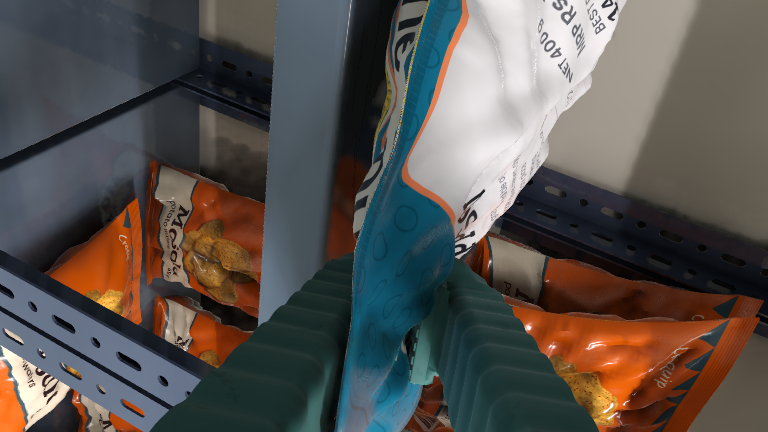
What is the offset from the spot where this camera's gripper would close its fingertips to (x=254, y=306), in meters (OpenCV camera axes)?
(-0.166, 0.070, 0.580)

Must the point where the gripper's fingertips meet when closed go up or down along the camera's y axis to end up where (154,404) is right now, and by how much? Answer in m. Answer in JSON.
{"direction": "down", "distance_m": 0.086}

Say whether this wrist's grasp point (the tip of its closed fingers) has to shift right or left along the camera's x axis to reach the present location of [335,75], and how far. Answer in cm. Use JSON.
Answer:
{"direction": "left", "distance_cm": 2.9}

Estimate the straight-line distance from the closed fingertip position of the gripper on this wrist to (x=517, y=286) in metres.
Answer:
0.396

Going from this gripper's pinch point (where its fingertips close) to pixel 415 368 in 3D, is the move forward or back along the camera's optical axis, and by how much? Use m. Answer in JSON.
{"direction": "back", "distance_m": 0.032}

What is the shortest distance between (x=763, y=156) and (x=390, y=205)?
20.84 inches

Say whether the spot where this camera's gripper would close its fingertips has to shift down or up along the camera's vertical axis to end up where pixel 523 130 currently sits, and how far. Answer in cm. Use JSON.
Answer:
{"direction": "up", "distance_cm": 6.8}

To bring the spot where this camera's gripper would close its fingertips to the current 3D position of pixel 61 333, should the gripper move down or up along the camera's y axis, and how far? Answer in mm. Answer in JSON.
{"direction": "down", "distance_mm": 41}

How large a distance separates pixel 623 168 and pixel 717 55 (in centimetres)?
13.2

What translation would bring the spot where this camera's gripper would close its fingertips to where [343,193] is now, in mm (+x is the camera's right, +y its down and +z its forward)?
(-28, -49, 39)

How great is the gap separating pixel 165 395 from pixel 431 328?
0.267 meters

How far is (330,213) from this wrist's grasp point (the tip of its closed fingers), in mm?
63

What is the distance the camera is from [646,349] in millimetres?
548

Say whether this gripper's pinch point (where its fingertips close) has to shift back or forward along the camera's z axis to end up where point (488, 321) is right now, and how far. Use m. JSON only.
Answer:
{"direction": "back", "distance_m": 0.065}

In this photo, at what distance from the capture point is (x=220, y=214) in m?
0.838

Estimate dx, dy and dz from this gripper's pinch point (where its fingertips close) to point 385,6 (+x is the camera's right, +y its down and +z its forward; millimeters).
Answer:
(-9, -125, 2)

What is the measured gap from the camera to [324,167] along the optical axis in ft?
1.049

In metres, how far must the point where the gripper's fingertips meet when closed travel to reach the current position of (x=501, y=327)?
0.074

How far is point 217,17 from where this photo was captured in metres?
0.838

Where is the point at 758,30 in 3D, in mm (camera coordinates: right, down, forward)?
(300, -148, 584)
